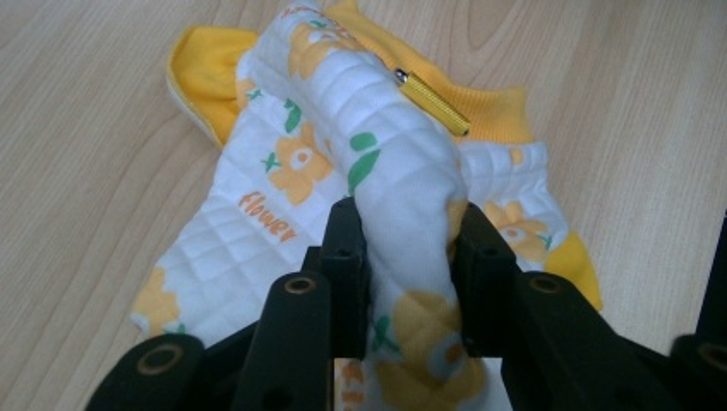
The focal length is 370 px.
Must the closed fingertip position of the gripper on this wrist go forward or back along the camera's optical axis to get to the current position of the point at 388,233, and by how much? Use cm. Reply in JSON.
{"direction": "back", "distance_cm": 3.2}

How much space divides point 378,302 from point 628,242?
144 mm

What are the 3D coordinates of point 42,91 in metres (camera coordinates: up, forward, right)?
(0.057, 0.183, -0.159)

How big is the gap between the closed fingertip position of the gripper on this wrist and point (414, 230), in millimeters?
34

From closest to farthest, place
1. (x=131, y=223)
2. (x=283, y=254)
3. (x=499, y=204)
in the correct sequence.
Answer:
(x=283, y=254)
(x=499, y=204)
(x=131, y=223)

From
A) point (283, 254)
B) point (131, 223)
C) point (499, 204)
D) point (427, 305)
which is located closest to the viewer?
point (427, 305)

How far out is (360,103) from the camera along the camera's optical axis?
98 mm

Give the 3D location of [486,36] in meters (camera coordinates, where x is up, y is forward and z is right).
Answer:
(0.085, 0.185, 0.061)

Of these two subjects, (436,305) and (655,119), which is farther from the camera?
(655,119)

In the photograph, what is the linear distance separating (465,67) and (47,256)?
0.214 meters

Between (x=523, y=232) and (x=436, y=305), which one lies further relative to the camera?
(x=523, y=232)

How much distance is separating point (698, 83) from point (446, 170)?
0.180 meters

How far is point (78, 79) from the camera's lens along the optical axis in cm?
18.3

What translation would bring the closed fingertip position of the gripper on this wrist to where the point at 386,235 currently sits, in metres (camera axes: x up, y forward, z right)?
(0.001, -0.032, -0.005)

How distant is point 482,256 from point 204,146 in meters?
0.146

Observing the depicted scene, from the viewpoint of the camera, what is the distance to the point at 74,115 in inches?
7.08

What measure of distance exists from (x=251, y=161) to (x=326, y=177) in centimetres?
3.8

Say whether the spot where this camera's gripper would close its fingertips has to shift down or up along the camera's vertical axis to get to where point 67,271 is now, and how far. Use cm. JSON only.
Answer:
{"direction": "down", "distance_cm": 2.2}

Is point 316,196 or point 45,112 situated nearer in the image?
point 316,196

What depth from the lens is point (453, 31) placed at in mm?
186

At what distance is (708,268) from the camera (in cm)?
16.5

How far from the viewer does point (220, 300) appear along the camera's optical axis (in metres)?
0.109

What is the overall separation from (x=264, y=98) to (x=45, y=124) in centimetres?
11.4

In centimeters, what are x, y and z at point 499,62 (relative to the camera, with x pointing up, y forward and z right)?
(7.1, 18.2, 6.7)

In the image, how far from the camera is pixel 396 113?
0.094 meters

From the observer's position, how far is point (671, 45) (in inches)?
7.24

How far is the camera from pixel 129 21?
189mm
